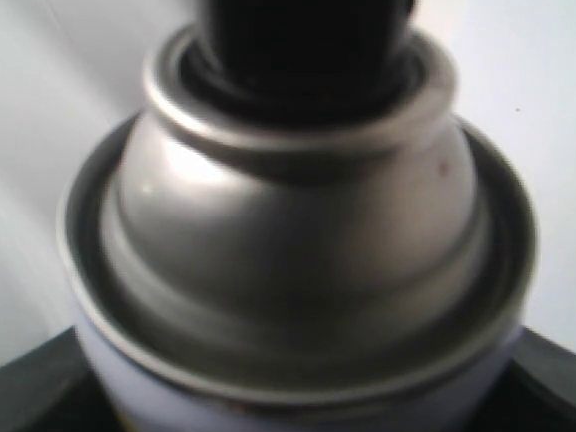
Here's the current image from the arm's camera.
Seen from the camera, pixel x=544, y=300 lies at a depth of 7.8 inches.
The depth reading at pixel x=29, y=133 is 27.1 inches.
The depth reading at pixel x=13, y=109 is 26.2 inches.
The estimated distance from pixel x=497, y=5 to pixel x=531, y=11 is 0.8 inches.
